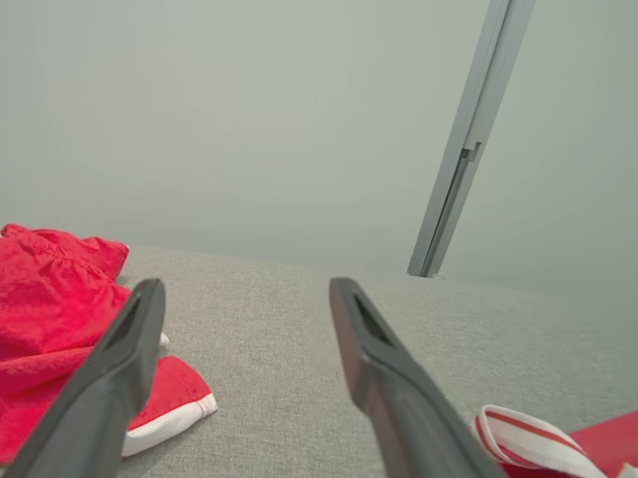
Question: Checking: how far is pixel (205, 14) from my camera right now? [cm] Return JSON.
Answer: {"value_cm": 62.9}

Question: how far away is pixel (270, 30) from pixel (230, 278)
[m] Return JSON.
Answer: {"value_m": 0.433}

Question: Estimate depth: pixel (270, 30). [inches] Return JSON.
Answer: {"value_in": 25.7}

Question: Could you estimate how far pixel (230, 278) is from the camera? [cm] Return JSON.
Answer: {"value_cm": 43.5}

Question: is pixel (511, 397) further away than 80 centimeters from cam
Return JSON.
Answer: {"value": false}

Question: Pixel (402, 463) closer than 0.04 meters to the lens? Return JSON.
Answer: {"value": false}

